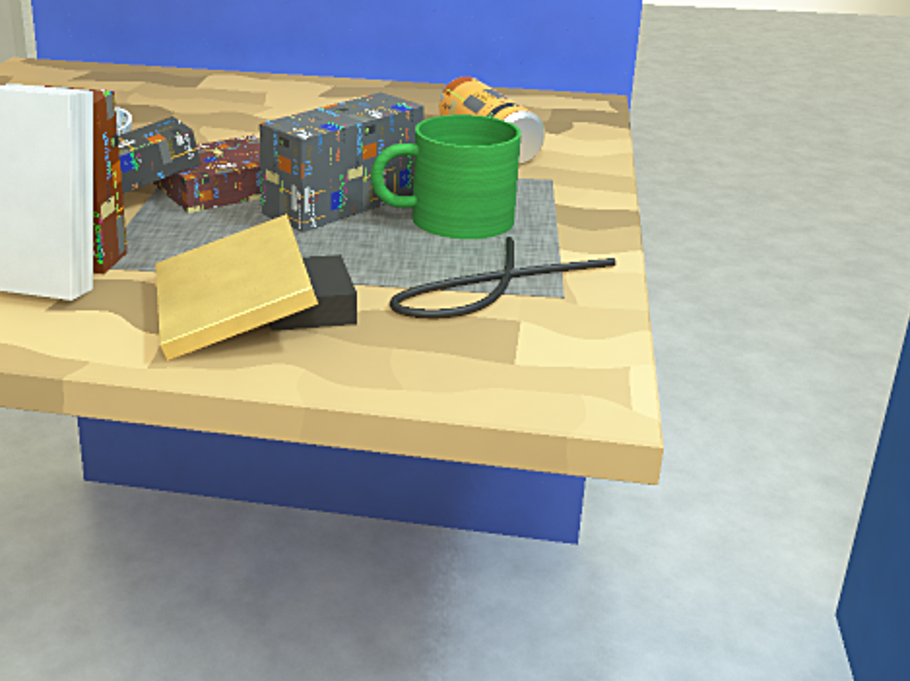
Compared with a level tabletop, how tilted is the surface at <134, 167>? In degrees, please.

90°

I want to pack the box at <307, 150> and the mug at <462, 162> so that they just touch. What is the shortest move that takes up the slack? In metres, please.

0.022 m

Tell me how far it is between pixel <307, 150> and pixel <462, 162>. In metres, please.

0.120 m

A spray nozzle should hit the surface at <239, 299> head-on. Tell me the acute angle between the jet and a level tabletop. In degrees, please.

72°

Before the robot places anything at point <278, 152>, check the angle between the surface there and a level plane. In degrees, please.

90°

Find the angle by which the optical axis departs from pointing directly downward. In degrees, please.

61°

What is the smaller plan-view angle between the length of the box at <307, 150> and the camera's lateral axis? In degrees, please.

48°

